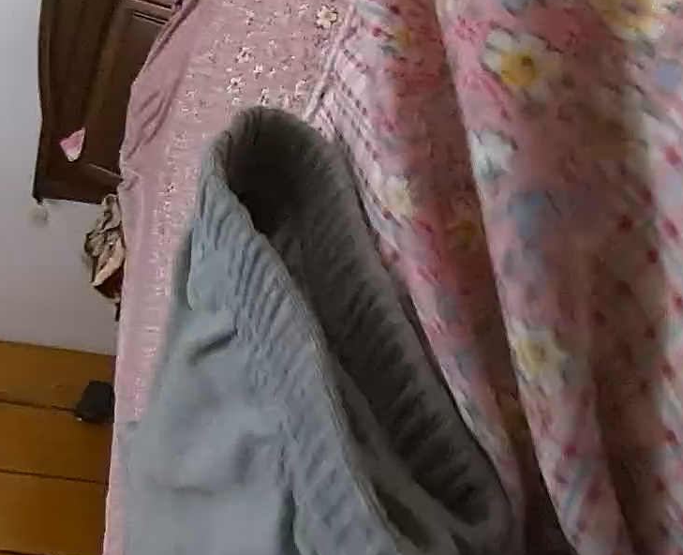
Query: I want to know how far the surface at (94, 92) is from the camera. Answer in m. Number only.
Result: 2.33
Query: From where this photo was taken, how far away is the surface at (66, 249) (m)? Number only.
Result: 2.78
Query: What's the 3D distance the surface at (94, 92) to the surface at (111, 61) (m)? Number only.
Result: 0.16
Query: Work out which of the surface at (0, 413) and the surface at (80, 538) is closer to the camera.
Result: surface at (80, 538)
